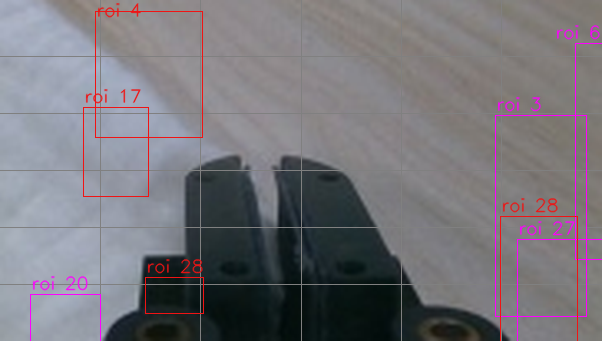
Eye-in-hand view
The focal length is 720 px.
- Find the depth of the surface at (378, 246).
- about 7.9 cm
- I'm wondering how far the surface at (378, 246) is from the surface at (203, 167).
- about 2.8 cm
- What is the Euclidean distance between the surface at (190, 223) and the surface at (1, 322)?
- about 3.3 cm
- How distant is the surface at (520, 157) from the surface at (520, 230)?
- about 1.3 cm
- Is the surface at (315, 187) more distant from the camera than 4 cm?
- yes
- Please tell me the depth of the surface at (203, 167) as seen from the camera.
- about 9.4 cm
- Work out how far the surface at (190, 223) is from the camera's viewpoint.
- about 8.2 cm
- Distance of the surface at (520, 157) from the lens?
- about 12.2 cm
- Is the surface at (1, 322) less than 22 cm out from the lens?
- yes
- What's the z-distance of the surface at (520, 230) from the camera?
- about 11.6 cm
